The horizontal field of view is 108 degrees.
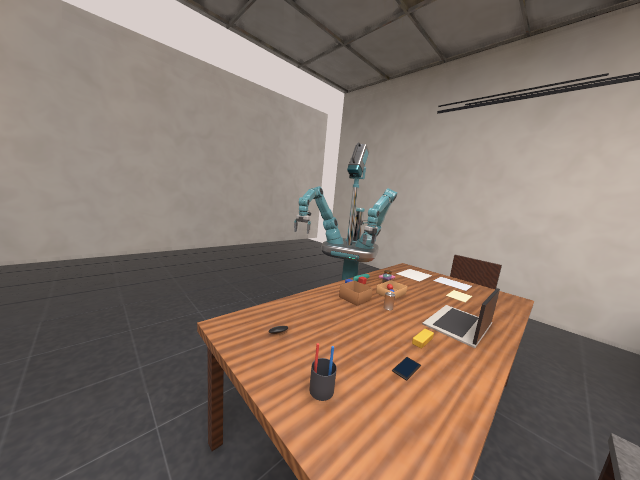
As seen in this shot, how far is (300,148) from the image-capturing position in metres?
6.456

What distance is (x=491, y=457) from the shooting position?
4.462ft

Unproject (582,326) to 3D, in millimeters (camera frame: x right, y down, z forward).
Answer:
(3183, 1049, 2841)

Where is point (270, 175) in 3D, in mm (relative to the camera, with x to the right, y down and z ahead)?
(-1265, -1648, 5989)

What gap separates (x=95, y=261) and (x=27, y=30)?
3.210m

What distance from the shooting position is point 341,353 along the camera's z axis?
1015 mm

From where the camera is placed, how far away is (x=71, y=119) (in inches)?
138.40

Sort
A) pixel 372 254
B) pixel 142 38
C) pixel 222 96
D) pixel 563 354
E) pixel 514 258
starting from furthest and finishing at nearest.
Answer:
pixel 222 96, pixel 142 38, pixel 514 258, pixel 563 354, pixel 372 254

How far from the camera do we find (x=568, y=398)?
1.852m

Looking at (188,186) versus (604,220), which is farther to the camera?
(188,186)

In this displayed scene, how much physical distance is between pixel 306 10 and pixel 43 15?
140.37 inches

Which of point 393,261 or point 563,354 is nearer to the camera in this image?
point 563,354

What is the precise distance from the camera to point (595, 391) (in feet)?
6.407

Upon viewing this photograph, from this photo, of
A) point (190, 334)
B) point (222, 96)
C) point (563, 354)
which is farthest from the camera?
point (222, 96)

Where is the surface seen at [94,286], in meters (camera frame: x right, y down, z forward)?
(-2.864, 0.591, 2.977)

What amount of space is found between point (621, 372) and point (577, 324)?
0.739 meters

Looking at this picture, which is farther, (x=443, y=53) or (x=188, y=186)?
(x=188, y=186)

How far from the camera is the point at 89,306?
2522 mm

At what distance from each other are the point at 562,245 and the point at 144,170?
645.7 centimetres

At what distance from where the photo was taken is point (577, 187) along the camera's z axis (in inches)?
109.85

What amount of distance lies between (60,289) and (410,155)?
5.380m

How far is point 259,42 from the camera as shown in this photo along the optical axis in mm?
3613

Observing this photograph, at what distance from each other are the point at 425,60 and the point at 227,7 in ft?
9.851
